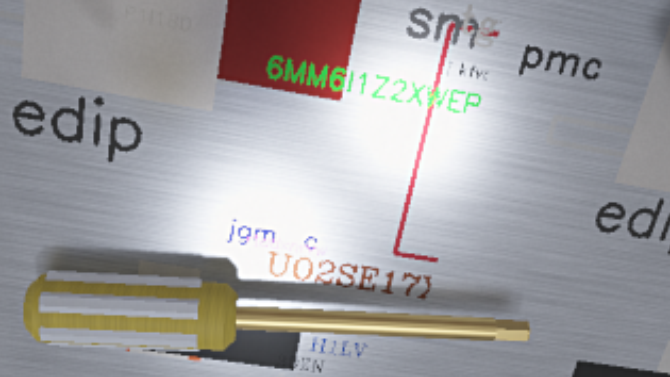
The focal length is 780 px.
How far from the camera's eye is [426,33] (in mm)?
205

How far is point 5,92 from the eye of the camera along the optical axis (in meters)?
0.202

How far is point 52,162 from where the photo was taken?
20.8 cm

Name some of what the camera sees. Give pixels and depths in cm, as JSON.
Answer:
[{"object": "screwdriver", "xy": [209, 316], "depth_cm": 20.5}]

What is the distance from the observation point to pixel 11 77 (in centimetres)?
20.1

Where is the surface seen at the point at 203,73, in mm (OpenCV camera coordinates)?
(-34, -29, 204)

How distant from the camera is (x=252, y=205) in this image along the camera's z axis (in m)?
0.216

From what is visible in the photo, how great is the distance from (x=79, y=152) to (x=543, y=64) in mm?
124

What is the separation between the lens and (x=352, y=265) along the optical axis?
8.80 inches

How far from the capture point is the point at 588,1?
20.5 centimetres

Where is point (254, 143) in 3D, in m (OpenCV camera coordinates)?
(-0.022, -0.012, 0.211)

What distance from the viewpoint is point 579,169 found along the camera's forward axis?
21.9cm
